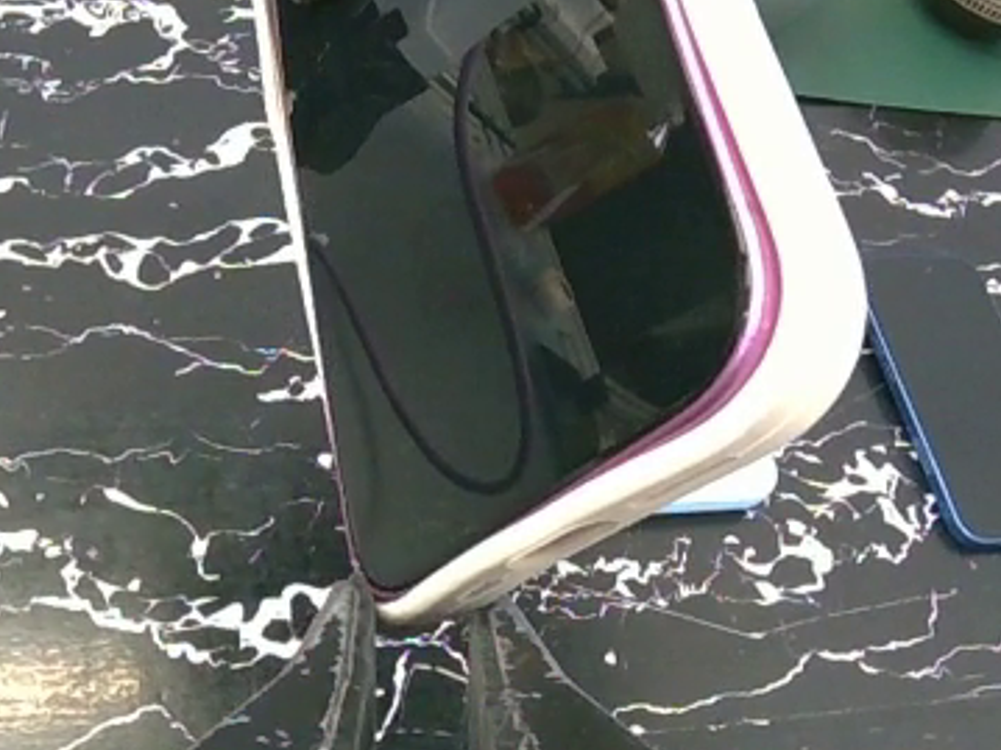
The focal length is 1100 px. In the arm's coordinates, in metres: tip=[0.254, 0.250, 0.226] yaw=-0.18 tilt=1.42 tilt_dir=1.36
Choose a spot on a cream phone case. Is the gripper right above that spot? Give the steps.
Cream phone case: at (796, 333)
Where the gripper would land: (424, 611)
Error right in the picture ≈ 0.015 m
Error up in the picture ≈ -0.004 m
Picture right, in the arm's axes = (cos(yaw), sin(yaw)) = (cos(-0.18), sin(-0.18)) = (0.984, -0.179)
Picture up, in the arm's axes = (-sin(yaw), cos(yaw)) = (0.179, 0.984)
Move = error right × picture right + error up × picture up = 0.015 × (0.984, -0.179) + (-0.004) × (0.179, 0.984) = (0.014, -0.007) m
Goal = tip + move = (0.254, 0.250) + (0.014, -0.007) = (0.268, 0.243) m
Length of the move = √(0.014² + (-0.007)²) = 0.016 m
Lined up (within 0.02 m)? 0.016 < 0.02, so yes
